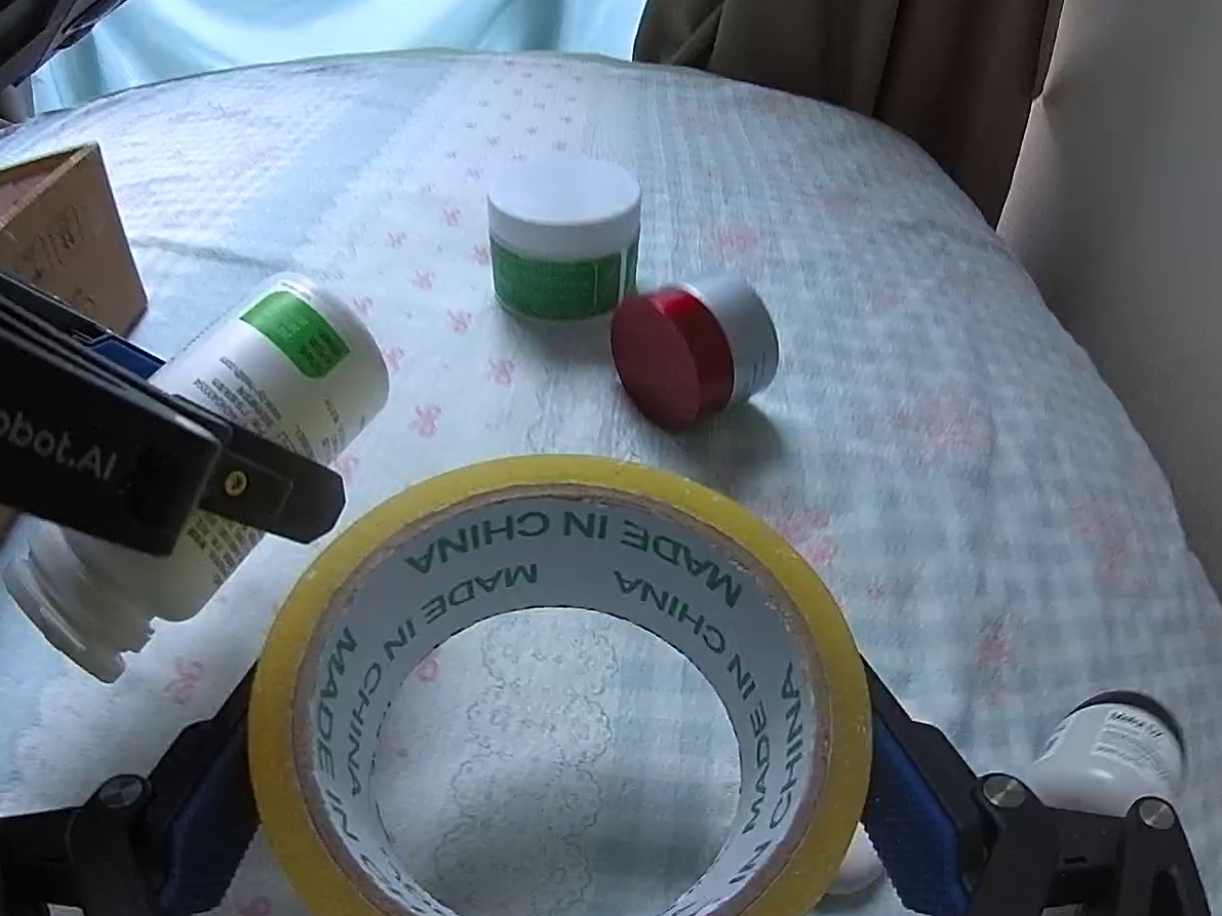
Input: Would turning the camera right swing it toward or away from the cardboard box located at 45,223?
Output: Away from.
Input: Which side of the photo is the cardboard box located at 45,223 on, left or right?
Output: Left.
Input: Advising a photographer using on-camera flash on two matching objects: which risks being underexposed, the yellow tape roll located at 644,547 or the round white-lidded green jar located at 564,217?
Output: The round white-lidded green jar.
